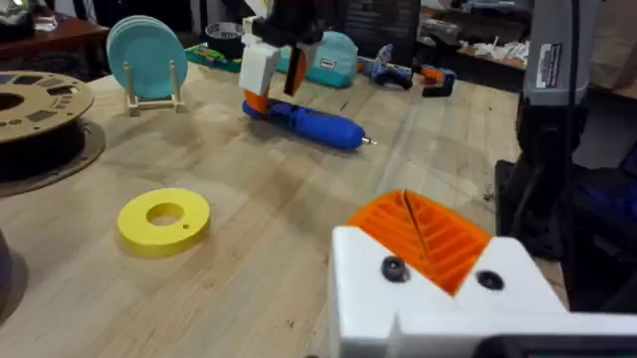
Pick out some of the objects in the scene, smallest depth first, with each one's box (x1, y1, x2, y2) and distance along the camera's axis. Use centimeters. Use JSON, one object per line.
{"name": "yellow ring", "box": [117, 188, 210, 258], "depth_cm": 34.8}
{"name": "cardboard filament spool", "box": [0, 72, 105, 196], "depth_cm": 41.1}
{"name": "light blue plate", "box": [107, 21, 188, 99], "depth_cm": 57.5}
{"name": "teal zipper pouch", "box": [278, 31, 357, 88], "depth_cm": 75.3}
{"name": "blue orange toy gun", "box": [358, 44, 412, 90], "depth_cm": 80.1}

